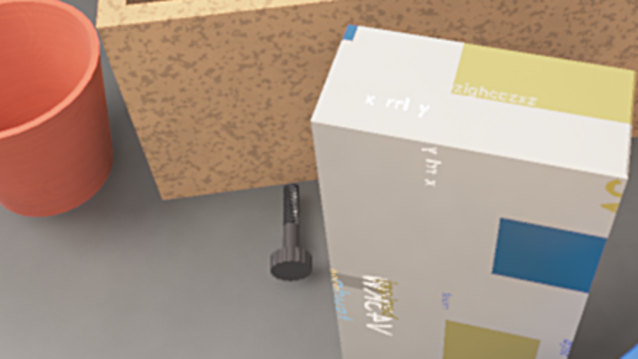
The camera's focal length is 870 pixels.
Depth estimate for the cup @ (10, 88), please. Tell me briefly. Roughly 450 millimetres from the viewpoint.
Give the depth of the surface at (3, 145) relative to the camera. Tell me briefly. Close to 376 millimetres.
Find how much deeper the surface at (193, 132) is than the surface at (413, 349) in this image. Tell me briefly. 57 millimetres.
